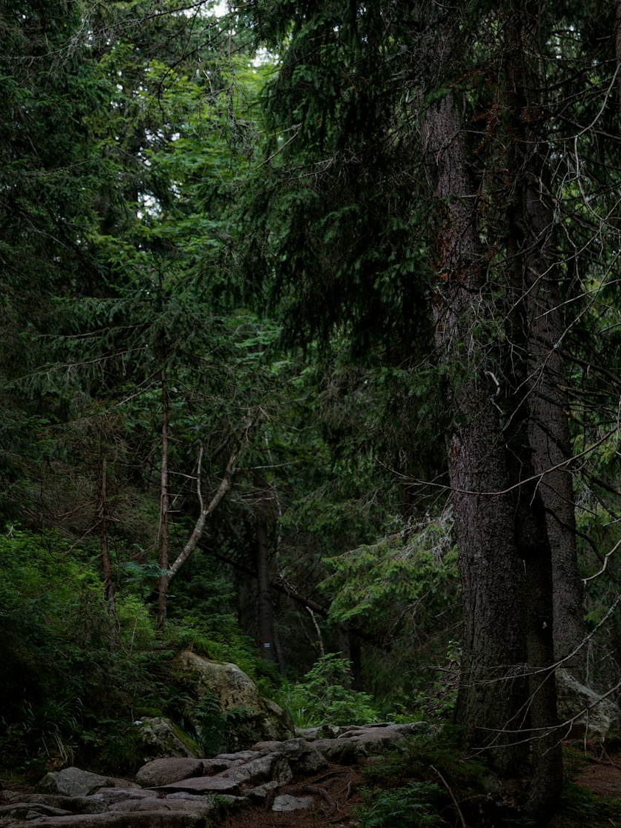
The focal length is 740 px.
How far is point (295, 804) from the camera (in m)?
5.852
